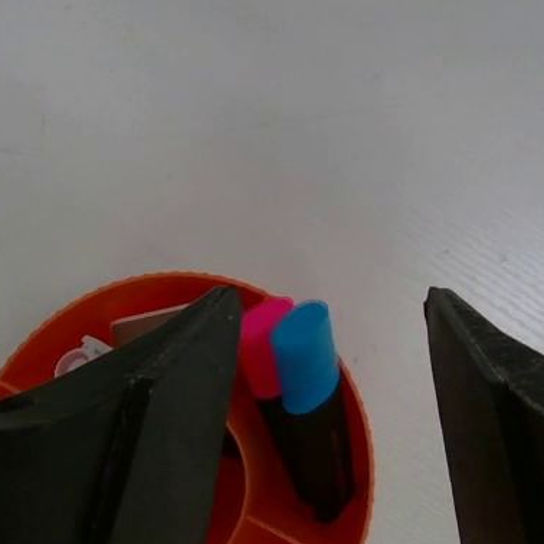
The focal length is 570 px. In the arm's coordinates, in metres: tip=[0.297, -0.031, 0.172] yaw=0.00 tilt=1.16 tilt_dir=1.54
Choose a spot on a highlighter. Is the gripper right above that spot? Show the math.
Highlighter: at (304, 344)
Where the gripper would land: (329, 320)
Error right in the image ≈ -0.009 m
Error up in the image ≈ -0.008 m
Image right, in the arm's axes = (cos(yaw), sin(yaw)) = (cos(0.00), sin(0.00)) = (1.000, 0.000)
Image up, in the arm's axes = (-sin(yaw), cos(yaw)) = (0.000, 1.000)
Move = error right × image right + error up × image up = -0.009 × (1.000, 0.000) + (-0.008) × (0.000, 1.000) = (-0.009, -0.008) m
New position = tip + move = (0.297, -0.031) + (-0.009, -0.008) = (0.288, -0.039) m
Length of the move = √((-0.009)² + (-0.008)²) = 0.012 m
Lined up (within 0.02 m)? 0.012 < 0.02, so yes
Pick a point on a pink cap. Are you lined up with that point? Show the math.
Pink cap: at (259, 321)
Where the gripper would land: (329, 320)
Error right in the image ≈ -0.024 m
Error up in the image ≈ -0.001 m
Image right, in the arm's axes = (cos(yaw), sin(yaw)) = (cos(0.00), sin(0.00)) = (1.000, 0.000)
Image up, in the arm's axes = (-sin(yaw), cos(yaw)) = (0.000, 1.000)
Move = error right × image right + error up × image up = -0.024 × (1.000, 0.000) + (-0.001) × (0.000, 1.000) = (-0.024, -0.001) m
New position = tip + move = (0.297, -0.031) + (-0.024, -0.001) = (0.273, -0.032) m
Length of the move = √((-0.024)² + (-0.001)²) = 0.024 m
Lined up (within 0.02 m)? 0.024 ≥ 0.02, so no
